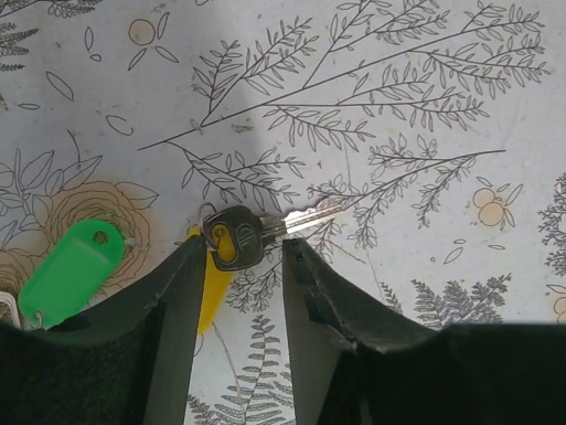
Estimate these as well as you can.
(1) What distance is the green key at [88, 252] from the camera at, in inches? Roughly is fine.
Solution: Approximately 6in
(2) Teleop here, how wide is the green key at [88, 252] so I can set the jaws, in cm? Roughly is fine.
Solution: Approximately 2cm
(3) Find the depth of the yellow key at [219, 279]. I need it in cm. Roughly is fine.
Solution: Approximately 17cm
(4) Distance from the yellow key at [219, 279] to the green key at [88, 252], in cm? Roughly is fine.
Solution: Approximately 5cm
